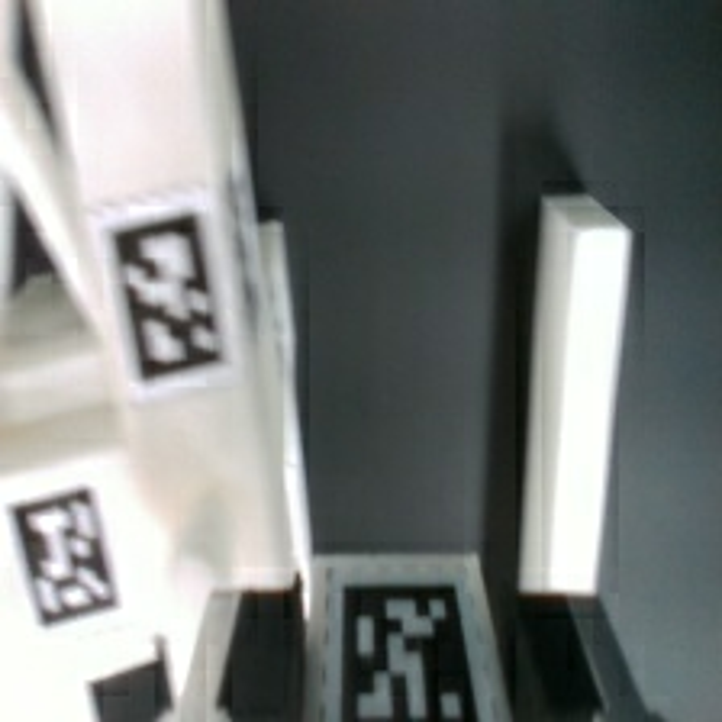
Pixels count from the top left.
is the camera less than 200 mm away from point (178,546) yes
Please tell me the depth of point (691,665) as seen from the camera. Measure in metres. About 0.288 m.
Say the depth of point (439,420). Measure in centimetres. Looks like 23.9 cm.
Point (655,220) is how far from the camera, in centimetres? The depth is 22.8 cm.
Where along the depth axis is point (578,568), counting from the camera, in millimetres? 228 mm, roughly.
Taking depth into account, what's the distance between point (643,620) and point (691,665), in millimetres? Around 40 mm.
